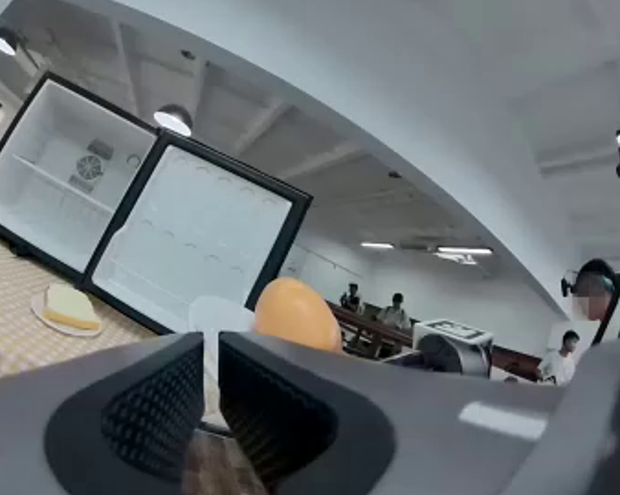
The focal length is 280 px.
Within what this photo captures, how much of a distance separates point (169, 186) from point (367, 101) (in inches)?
70.34

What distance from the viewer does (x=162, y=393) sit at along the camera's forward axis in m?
0.07

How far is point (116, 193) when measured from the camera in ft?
2.37

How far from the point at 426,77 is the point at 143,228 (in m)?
2.58

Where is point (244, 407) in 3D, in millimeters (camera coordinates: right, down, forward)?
(-20, 59, 95)

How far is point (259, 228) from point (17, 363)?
1.734 feet

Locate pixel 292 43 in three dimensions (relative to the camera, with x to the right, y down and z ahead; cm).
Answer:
(-3.6, -135.3, 157.5)

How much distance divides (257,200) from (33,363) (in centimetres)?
53.6

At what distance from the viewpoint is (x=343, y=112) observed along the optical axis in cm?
180.0

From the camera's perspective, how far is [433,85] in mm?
2232

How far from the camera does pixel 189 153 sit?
577mm

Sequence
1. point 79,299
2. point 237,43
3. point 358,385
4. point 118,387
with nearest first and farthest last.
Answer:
point 118,387, point 358,385, point 79,299, point 237,43

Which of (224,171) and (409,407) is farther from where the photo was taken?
(224,171)

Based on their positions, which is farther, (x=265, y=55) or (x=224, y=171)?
(x=265, y=55)

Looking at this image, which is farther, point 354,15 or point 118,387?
point 354,15

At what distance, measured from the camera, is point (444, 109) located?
231.9cm

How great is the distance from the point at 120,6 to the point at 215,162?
1593mm

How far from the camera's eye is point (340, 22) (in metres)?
1.74

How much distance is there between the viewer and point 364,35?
184.5 centimetres

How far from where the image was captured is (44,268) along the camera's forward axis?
49.2cm

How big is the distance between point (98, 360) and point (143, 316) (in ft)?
1.88

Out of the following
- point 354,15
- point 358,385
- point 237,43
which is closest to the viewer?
point 358,385

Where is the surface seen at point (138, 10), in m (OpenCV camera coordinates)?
(-0.933, -1.434, 1.061)
